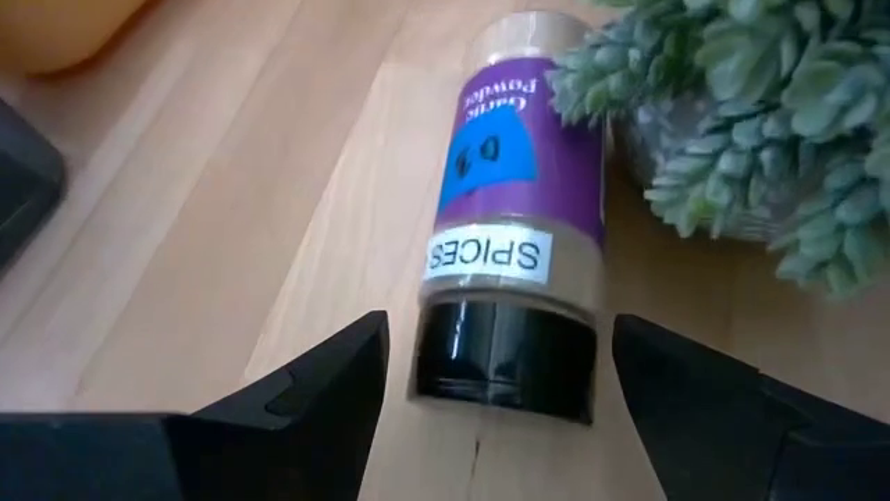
**Question:** What's the black cap's width?
**Answer:** approximately 0.8 in

**Question:** Please tell me how long the black cap is.
**Answer:** approximately 1.5 in

